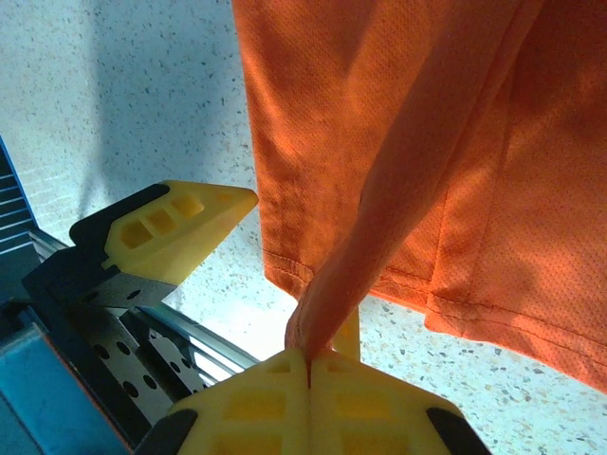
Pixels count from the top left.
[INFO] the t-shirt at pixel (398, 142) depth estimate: 108 millimeters.
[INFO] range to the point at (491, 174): 123 millimeters.
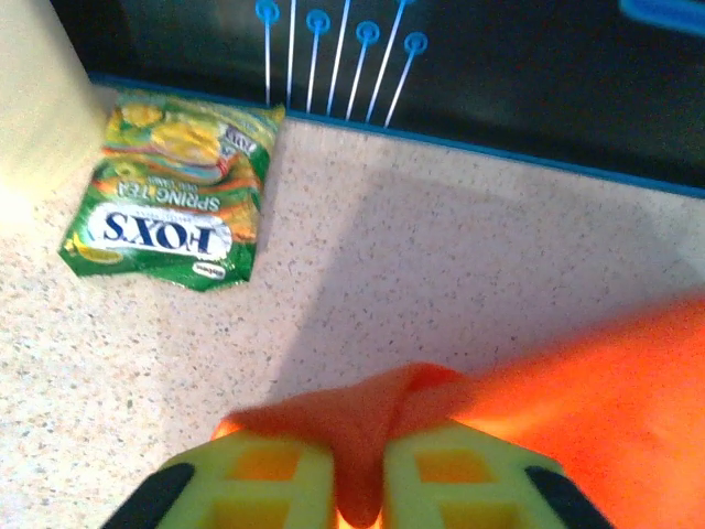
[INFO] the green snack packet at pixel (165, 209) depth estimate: 307 millimeters.
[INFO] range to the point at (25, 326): 289 millimeters.
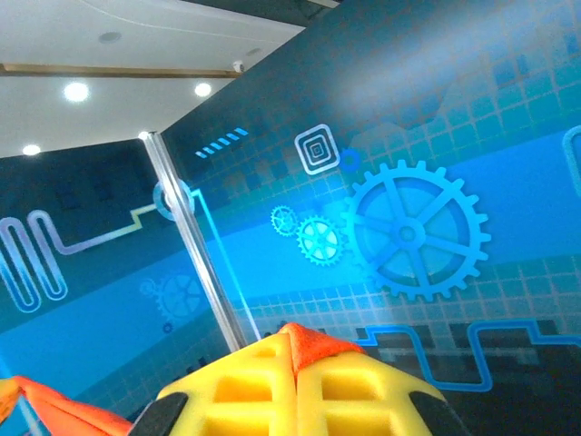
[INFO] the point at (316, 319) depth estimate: 894 millimeters.
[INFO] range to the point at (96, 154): 886 millimeters.
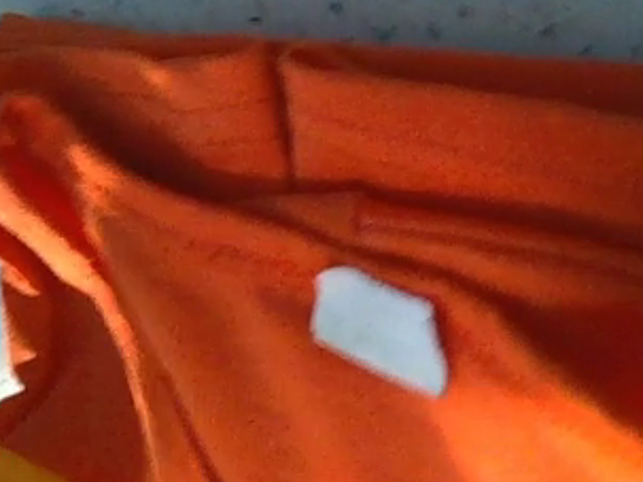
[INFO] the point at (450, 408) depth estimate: 130 millimeters.
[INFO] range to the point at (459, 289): 121 millimeters.
